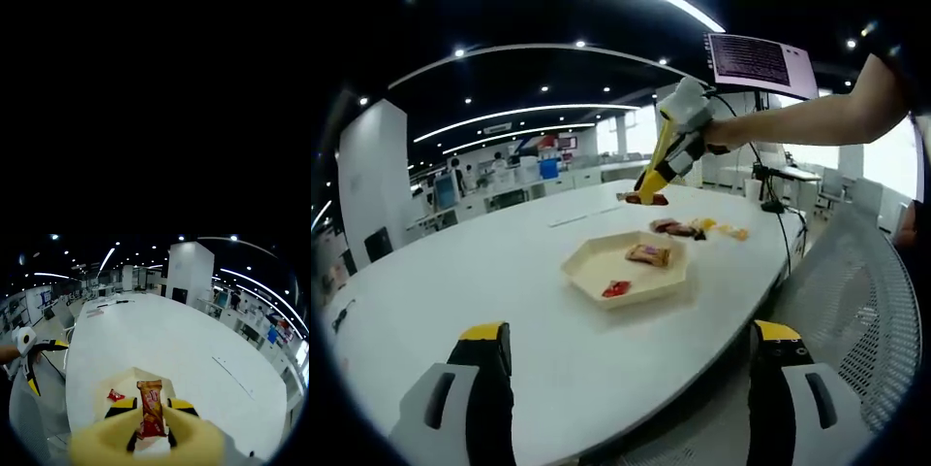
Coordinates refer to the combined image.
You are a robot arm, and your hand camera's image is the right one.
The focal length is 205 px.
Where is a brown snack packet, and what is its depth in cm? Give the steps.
Pixel: (646, 254)
Opposite edges: (628, 251), (670, 258)
Size in pixels = sqrt((670 - 628)^2 + (258 - 251)^2) = 43 px
True size: about 7.9 cm
Depth = focal length * true size / size in pixels = 205 * 7.9 / 43 = 37.7 cm
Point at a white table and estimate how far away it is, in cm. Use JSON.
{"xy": [456, 281], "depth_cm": 33.6}
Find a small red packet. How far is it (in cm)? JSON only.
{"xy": [617, 289], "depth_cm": 29.7}
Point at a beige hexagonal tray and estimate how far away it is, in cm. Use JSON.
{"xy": [592, 268], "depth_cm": 36.5}
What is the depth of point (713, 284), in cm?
29.7
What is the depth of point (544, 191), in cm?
234.0
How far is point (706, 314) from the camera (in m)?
0.24
